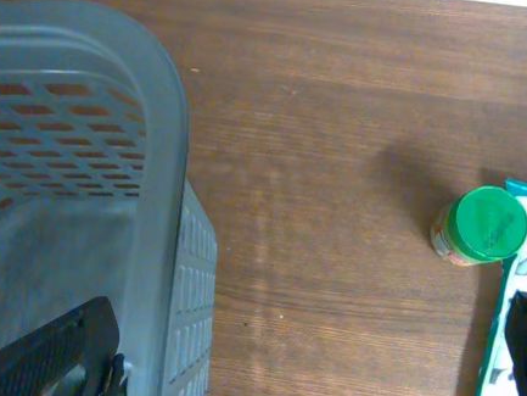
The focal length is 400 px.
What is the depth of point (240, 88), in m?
0.484
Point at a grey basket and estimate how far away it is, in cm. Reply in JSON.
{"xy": [65, 218], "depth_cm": 41.4}
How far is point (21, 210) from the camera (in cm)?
40.7
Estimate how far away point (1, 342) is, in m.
0.377
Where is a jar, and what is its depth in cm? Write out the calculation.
Position in the image: (481, 224)
Endpoints: (434, 245), (525, 210)
Size in the image = √((525 - 434)² + (245 - 210)²) = 97 px
Physical size ≈ 9.4 cm
Distance from the camera = focal length × physical size / size in the image = 400 × 9.4 / 97 = 38.8 cm
